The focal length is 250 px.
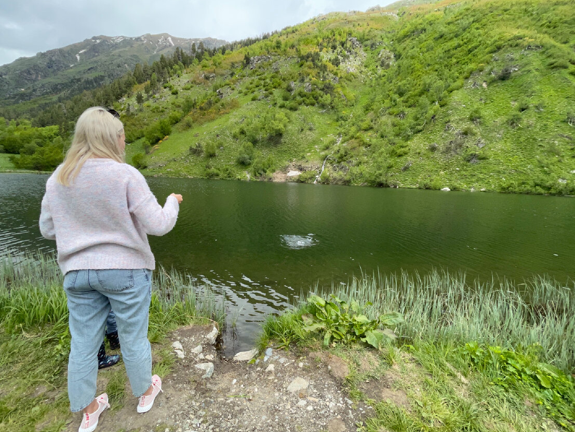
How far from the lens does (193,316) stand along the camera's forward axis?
5.26 m

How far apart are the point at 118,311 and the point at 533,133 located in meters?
53.6

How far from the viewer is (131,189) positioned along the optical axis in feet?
7.17

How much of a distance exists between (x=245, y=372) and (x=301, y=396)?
1058mm

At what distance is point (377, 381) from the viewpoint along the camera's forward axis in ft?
10.6

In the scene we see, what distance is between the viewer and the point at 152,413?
2.62 metres

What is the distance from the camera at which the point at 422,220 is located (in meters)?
18.4

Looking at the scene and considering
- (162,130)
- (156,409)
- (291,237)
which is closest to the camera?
(156,409)

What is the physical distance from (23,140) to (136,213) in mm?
98496

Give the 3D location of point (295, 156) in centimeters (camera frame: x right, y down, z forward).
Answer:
(158, -1224, 5243)

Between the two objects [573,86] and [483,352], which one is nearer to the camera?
[483,352]

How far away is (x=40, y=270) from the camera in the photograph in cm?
784

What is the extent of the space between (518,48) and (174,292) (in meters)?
71.4

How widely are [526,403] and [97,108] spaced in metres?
5.51

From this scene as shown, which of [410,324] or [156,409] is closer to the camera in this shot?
[156,409]

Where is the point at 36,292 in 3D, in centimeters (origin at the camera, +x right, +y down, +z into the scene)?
(-468, 142, 451)

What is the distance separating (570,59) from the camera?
44138mm

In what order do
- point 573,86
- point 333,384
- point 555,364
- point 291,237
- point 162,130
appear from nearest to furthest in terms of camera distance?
point 333,384, point 555,364, point 291,237, point 573,86, point 162,130

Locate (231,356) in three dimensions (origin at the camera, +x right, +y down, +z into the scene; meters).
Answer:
(-1.08, 2.68, 4.75)

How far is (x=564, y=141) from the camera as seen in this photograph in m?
36.1

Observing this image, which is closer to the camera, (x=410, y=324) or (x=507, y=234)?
(x=410, y=324)

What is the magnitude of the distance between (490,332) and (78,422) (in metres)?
6.03

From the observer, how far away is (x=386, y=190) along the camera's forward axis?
124 ft
